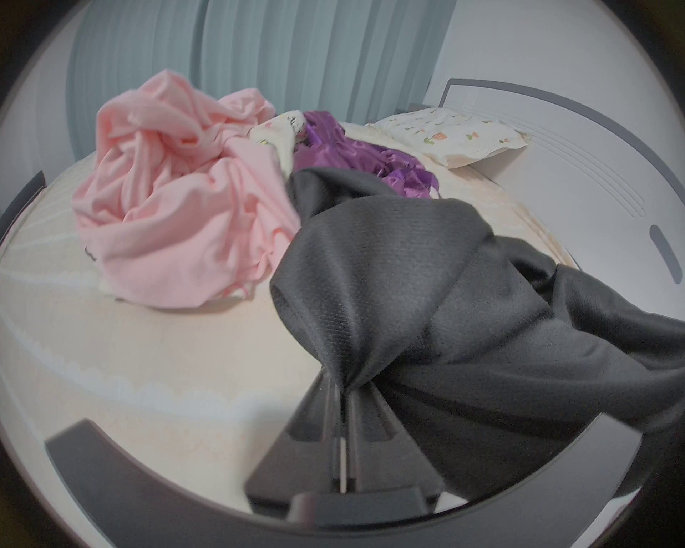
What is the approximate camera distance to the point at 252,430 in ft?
0.214

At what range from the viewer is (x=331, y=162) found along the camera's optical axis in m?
0.174

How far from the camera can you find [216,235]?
0.087m

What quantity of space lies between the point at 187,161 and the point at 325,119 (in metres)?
0.167

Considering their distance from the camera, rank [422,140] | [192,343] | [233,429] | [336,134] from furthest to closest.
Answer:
[422,140], [336,134], [192,343], [233,429]

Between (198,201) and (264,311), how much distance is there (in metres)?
0.073

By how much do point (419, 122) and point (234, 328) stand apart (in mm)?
994

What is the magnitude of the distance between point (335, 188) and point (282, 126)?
5.07 inches

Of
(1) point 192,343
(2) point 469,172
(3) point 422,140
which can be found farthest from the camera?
(2) point 469,172

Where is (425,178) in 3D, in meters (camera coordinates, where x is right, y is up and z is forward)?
(0.116, 0.132, 0.226)

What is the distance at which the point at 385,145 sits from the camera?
0.513 m

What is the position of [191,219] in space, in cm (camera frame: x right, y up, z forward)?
(-7.8, 2.9, 7.8)

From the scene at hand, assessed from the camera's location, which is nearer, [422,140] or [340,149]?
[340,149]

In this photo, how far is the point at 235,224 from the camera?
0.095 m

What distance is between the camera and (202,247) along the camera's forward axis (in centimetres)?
8.3

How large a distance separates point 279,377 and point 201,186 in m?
0.110

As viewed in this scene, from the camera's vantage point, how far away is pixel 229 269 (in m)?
0.092

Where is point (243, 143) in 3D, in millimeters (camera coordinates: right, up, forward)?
(-72, 95, 108)

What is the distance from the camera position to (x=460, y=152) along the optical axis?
0.437 m

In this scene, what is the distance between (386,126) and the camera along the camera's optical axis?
0.725 meters

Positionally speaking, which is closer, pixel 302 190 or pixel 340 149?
pixel 302 190

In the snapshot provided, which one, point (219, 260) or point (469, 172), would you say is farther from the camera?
point (469, 172)
